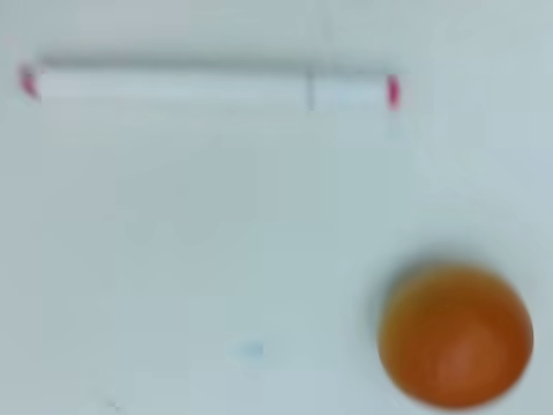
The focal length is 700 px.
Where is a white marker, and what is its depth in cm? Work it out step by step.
Location: (45, 81)
Opposite edges: (19, 80), (399, 92)
Apparent size = √((399 − 19)² + (92 − 80)²) = 380 px
Real size ≈ 17.1 cm
Distance from the camera = focal length × real size ÷ apparent size = 700 × 17.1 ÷ 380 = 31.5 cm
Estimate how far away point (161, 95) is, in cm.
31.9
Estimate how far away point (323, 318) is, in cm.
34.2
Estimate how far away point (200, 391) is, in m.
0.352
